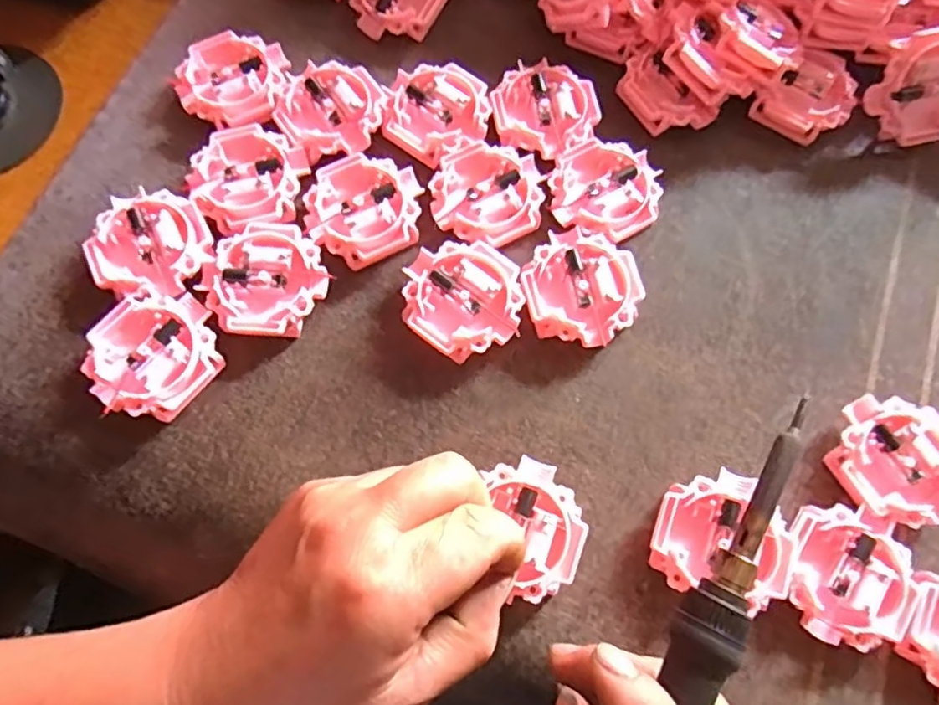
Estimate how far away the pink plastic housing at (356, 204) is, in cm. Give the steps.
Edge pixels: (305, 209), (421, 209)
Physical size ≈ 5.5 cm
Size in the image = 421 - 305 = 116 px
Focal length ≈ 620 px
Depth = focal length * physical size / size in the image = 620 * 5.5 / 116 = 29.4 cm
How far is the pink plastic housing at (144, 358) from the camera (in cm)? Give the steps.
Edge pixels: (81, 364), (225, 364)
Physical size ≈ 6.2 cm
Size in the image = 225 - 81 = 144 px
Depth = focal length * physical size / size in the image = 620 * 6.2 / 144 = 26.7 cm
